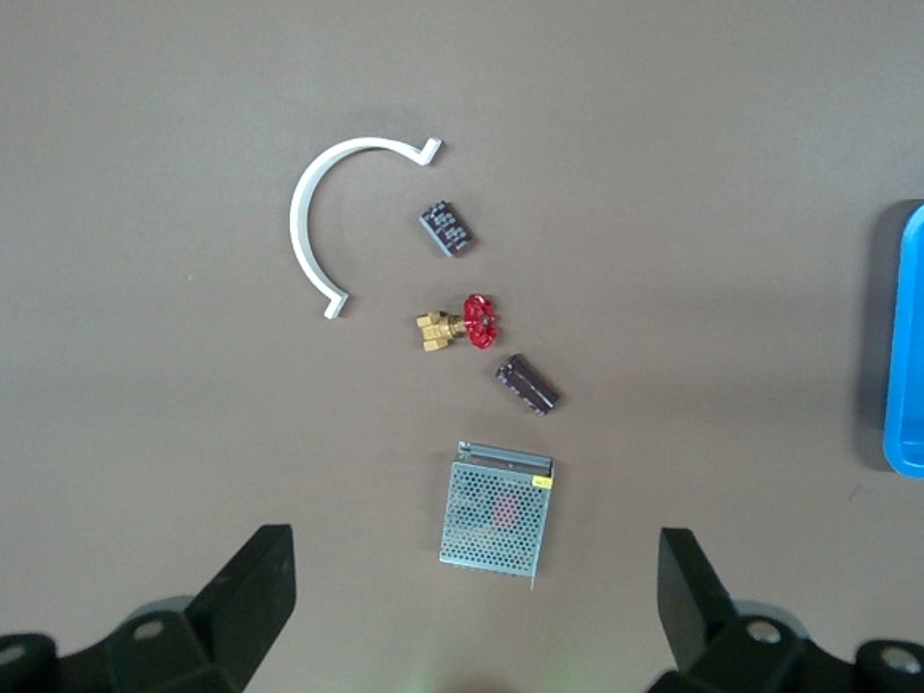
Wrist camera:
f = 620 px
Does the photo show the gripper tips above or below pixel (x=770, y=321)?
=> below
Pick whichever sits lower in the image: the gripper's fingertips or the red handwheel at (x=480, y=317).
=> the gripper's fingertips
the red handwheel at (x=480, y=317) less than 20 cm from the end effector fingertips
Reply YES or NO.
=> NO
